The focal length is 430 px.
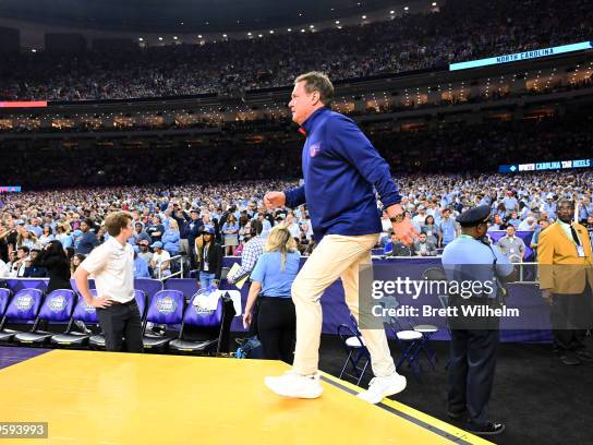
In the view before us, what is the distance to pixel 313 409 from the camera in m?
2.20

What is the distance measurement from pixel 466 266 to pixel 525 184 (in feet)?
63.8

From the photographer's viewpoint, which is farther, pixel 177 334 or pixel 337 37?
pixel 337 37

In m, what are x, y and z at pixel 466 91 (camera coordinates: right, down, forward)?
(14.58, -11.29, 36.55)

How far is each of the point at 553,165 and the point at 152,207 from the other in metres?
25.8

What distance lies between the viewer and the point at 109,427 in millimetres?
2028

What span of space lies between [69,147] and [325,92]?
46272 mm

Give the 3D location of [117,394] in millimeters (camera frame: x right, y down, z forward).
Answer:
(-1008, 966, 2402)

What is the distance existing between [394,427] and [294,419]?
0.48 m

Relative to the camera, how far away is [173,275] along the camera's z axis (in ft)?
29.4

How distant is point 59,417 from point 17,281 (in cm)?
654

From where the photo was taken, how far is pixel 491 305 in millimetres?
3979

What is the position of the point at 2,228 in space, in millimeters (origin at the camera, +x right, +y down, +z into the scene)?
(-7524, 153, 10954)

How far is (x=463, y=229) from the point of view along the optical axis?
13.7 ft

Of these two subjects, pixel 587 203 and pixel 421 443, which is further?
pixel 587 203

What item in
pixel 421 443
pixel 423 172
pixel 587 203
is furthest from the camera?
pixel 423 172

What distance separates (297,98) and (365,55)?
38820mm

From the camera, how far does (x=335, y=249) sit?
2.21m

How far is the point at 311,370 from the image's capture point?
2.31 m

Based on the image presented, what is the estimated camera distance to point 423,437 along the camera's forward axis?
1.95m

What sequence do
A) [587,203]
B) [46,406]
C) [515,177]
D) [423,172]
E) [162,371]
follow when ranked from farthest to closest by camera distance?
[423,172] → [515,177] → [587,203] → [162,371] → [46,406]

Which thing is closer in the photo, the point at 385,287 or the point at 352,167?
the point at 352,167

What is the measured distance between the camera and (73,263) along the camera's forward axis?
26.1 feet
